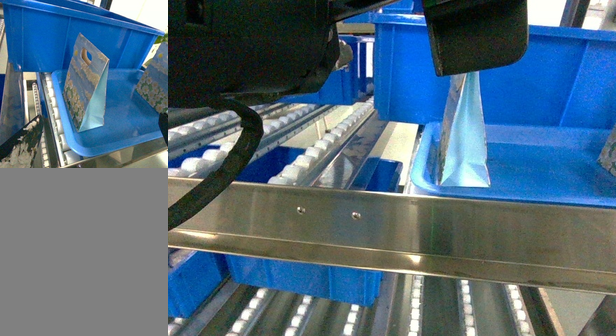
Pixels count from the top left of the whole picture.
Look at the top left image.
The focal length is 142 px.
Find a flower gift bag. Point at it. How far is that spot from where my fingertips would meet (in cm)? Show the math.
Where the fingertips would meet: at (102, 119), depth ≈ 10.0 cm
Flower gift bag: at (80, 87), depth ≈ 26.5 cm
Ahead = object depth - fingertip depth = 26.5 - 10.0 = 16.5 cm
Right of the fingertips ≈ -2.7 cm
Down from the fingertips ≈ -2.2 cm
Distance = sqrt(ahead^2 + right^2 + down^2) = sqrt(16.5^2 + (-2.7)^2 + (-2.2)^2) = 16.9 cm
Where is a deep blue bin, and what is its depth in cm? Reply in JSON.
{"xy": [63, 38], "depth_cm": 35.5}
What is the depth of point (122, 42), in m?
0.450
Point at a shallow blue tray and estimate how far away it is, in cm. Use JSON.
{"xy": [129, 140], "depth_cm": 24.2}
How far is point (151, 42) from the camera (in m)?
0.486
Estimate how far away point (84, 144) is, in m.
0.254
